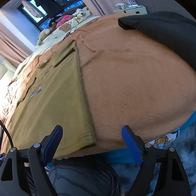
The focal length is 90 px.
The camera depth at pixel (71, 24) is one hundred eighteen centimetres.
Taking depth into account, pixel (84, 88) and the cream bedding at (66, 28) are one hundred fifty-nine centimetres apart.
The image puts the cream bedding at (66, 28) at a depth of one hundred twenty-one centimetres.
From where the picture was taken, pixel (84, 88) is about twenty centimetres away.
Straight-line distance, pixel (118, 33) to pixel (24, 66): one hundred thirty-two centimetres.
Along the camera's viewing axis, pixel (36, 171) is four centimetres out.
